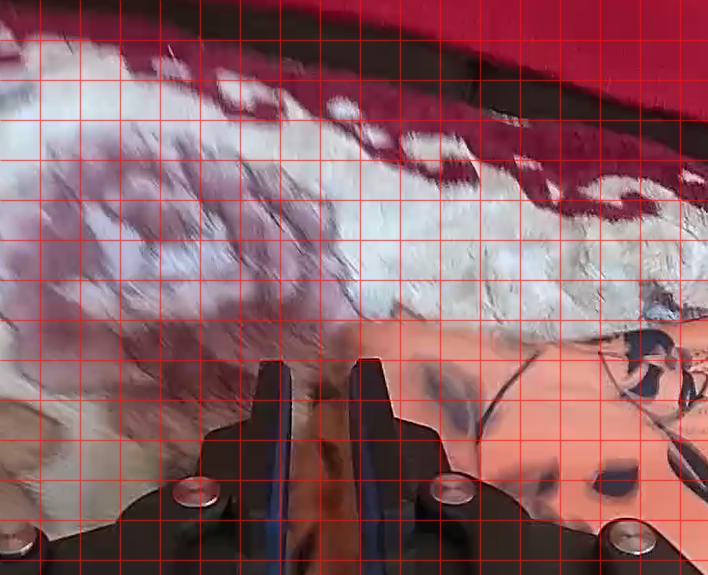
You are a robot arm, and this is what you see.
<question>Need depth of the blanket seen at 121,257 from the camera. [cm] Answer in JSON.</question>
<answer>{"answer_cm": 19.2}</answer>
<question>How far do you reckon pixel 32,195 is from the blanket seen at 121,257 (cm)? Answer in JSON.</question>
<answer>{"answer_cm": 4.3}</answer>
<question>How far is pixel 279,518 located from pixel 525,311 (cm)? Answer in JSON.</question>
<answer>{"answer_cm": 17.8}</answer>
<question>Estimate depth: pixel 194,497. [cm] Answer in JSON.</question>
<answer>{"answer_cm": 8.0}</answer>
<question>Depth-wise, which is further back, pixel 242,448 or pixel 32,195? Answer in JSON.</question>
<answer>{"answer": "pixel 32,195"}</answer>
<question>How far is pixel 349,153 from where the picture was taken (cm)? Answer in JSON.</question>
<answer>{"answer_cm": 26.8}</answer>
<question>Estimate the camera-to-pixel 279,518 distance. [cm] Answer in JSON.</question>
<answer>{"answer_cm": 7.9}</answer>
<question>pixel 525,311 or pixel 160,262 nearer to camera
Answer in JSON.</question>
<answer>{"answer": "pixel 160,262"}</answer>
